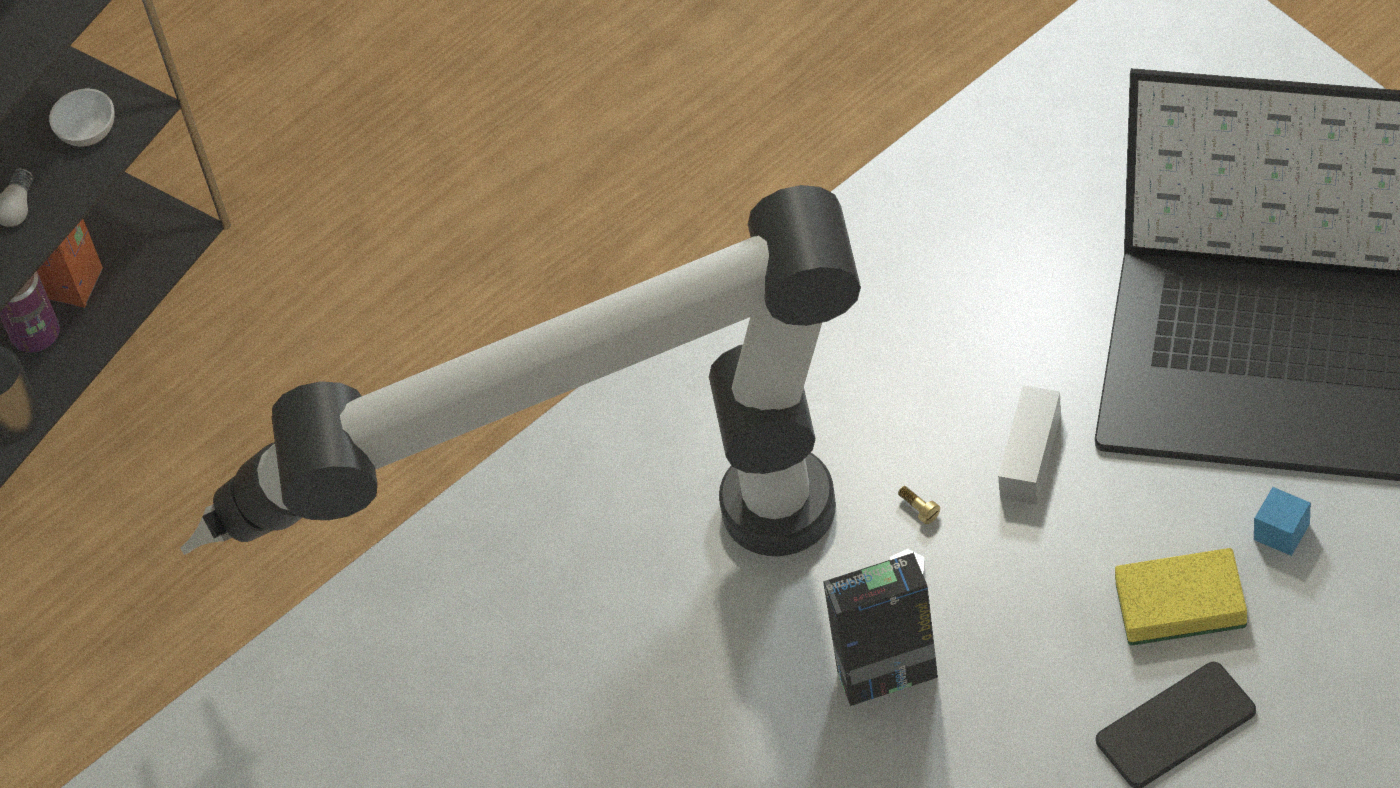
real distance the sponge at (1180, 596) to the laptop at (1258, 277) ... 0.4 m.
distance camera to the cube at (1282, 521) ... 3.7 m.
camera-to-laptop at (1258, 277) distance ... 3.9 m.
measured depth of the sponge at (1180, 596) ... 3.7 m.
the phone at (1175, 724) distance from lens ... 3.6 m.
point (440, 402) z distance from camera ... 3.4 m.
